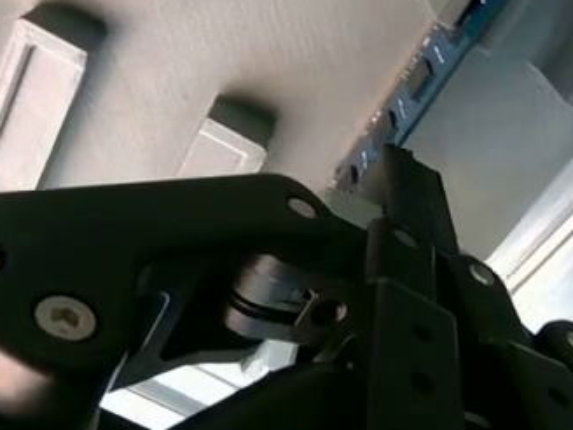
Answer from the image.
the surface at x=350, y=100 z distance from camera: 0.177 m.
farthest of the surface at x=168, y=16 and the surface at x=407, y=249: The surface at x=168, y=16.
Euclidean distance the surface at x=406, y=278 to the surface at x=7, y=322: 0.060 m.
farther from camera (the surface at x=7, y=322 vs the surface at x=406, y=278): The surface at x=406, y=278.
